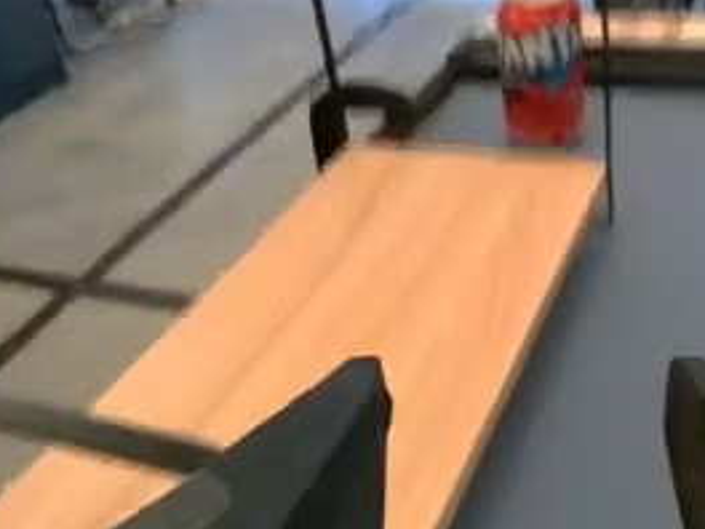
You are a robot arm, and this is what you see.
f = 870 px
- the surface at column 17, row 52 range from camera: 335 centimeters
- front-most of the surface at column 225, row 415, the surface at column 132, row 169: the surface at column 225, row 415
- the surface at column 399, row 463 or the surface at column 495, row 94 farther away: the surface at column 495, row 94
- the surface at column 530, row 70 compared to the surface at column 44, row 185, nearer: the surface at column 530, row 70
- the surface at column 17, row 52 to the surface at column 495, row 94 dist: 296 centimeters
